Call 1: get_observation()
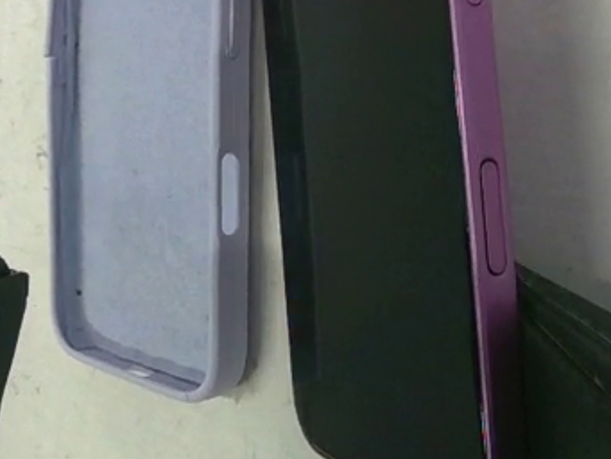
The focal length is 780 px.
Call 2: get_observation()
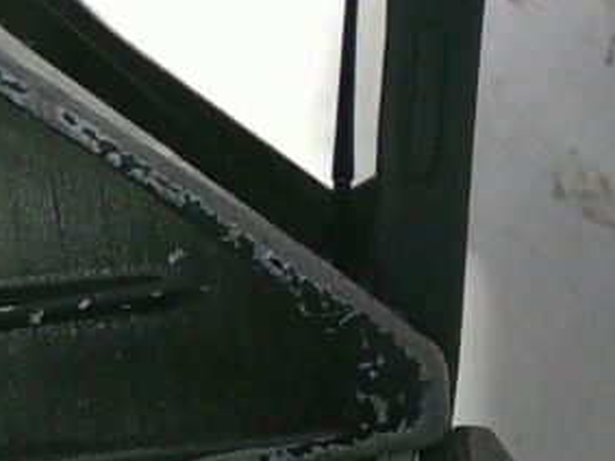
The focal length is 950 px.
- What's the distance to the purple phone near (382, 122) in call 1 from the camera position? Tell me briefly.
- The purple phone near (382, 122) in call 1 sits about 134 millimetres away.
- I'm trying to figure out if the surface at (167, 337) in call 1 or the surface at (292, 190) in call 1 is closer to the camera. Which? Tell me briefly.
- the surface at (292, 190) in call 1
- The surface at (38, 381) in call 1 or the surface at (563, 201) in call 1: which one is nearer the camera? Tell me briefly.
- It looks like the surface at (563, 201) in call 1 is nearer.
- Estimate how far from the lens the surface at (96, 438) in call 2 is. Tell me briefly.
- Roughly 110 millimetres from the viewpoint.
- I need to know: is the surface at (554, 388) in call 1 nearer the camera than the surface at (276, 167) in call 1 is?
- yes
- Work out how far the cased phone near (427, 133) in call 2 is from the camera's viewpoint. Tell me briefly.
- Close to 115 millimetres.
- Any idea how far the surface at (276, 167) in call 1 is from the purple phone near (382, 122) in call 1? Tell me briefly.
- Best guess: 43 millimetres.
